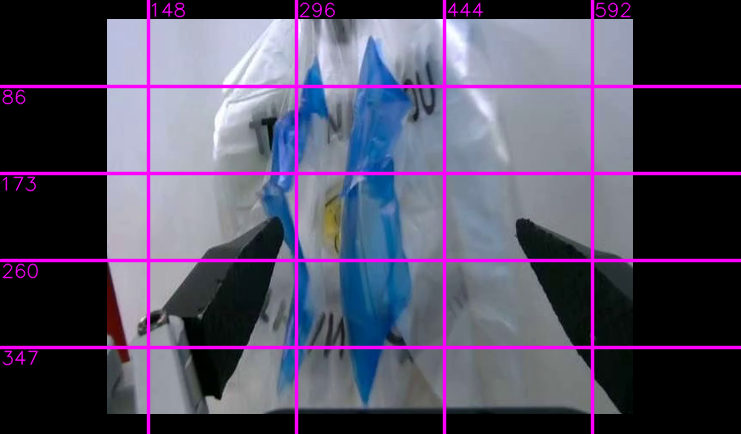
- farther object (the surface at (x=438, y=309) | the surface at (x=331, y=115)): the surface at (x=331, y=115)
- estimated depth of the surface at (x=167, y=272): 586 mm
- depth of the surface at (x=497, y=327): 226 mm
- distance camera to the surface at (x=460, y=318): 247 mm
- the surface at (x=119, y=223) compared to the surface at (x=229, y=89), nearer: the surface at (x=229, y=89)
